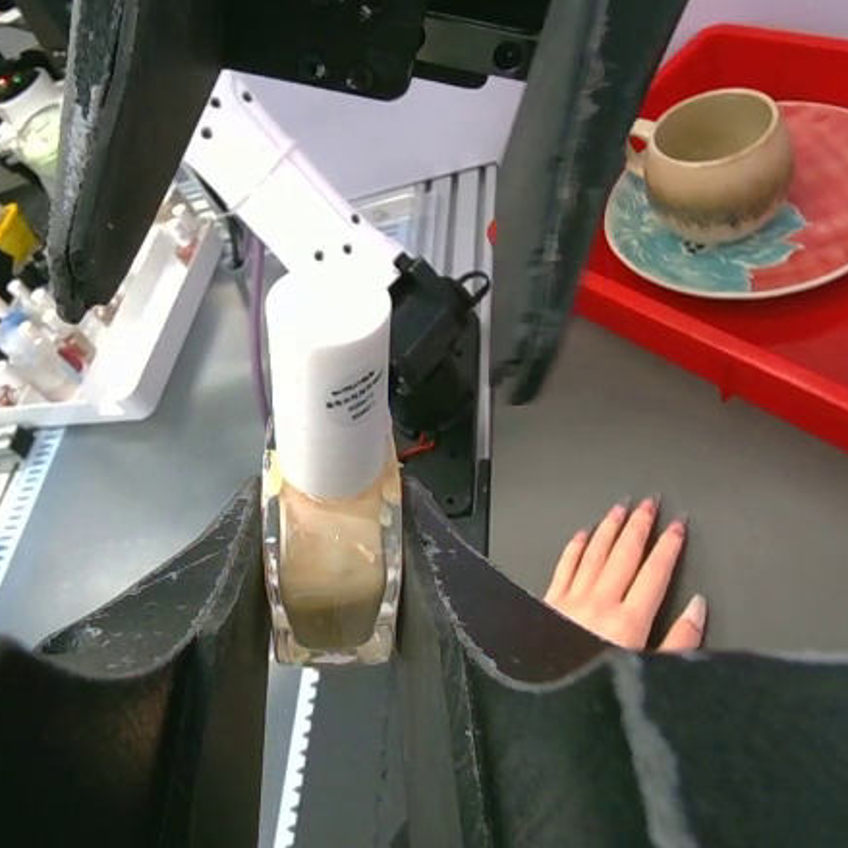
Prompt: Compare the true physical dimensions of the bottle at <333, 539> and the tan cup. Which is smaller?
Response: The bottle

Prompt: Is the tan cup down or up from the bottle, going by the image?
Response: Up

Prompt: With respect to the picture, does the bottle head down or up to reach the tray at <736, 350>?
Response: Up

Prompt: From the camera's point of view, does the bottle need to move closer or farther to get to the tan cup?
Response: Farther

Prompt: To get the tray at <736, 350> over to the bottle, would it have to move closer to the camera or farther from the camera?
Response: Closer

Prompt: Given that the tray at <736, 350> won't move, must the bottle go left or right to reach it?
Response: Right

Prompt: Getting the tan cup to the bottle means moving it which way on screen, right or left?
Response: Left

